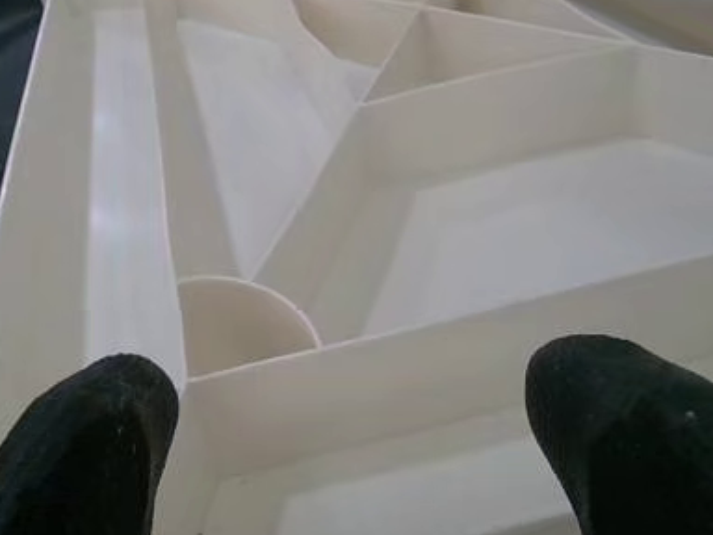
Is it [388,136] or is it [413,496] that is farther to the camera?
[388,136]

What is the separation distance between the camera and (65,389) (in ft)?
0.277

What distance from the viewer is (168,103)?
334mm

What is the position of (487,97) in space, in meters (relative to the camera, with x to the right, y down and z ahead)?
(0.044, -0.058, 0.262)

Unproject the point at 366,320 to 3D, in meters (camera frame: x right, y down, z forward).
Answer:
(0.003, 0.015, 0.210)

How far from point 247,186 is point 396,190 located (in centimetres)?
5.3

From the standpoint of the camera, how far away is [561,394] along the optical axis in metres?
0.095

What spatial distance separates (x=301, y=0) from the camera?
365 millimetres

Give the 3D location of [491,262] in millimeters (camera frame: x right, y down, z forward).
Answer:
(40, -1, 229)

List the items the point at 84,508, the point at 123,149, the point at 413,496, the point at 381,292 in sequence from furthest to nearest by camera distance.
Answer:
the point at 123,149
the point at 381,292
the point at 413,496
the point at 84,508

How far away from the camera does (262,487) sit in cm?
16.6

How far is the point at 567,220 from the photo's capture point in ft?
0.799

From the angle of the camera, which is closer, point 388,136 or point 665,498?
point 665,498

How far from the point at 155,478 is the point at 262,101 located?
255 mm

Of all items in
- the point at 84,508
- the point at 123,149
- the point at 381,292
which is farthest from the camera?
the point at 123,149

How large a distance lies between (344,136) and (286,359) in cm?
10.9

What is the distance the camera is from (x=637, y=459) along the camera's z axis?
0.255ft

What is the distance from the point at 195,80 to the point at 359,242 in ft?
0.549

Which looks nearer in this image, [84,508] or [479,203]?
[84,508]

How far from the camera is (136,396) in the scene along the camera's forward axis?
8.9 cm

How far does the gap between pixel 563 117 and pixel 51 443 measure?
0.233m

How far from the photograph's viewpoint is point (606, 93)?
26.9 centimetres

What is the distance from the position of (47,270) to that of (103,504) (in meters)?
0.154
